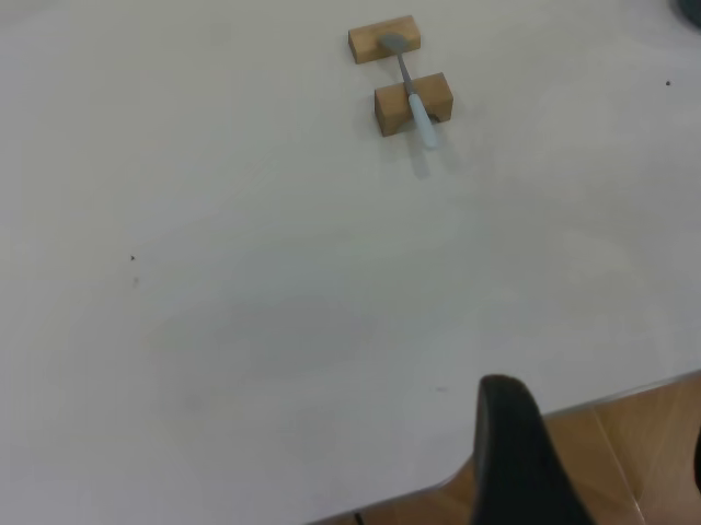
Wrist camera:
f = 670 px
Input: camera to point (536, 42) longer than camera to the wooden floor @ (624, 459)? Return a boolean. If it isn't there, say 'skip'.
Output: false
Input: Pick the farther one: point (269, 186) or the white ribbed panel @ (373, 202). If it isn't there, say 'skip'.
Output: skip
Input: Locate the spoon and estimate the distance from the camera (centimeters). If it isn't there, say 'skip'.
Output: (414, 94), 55.6 centimetres
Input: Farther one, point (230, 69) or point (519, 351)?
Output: point (230, 69)
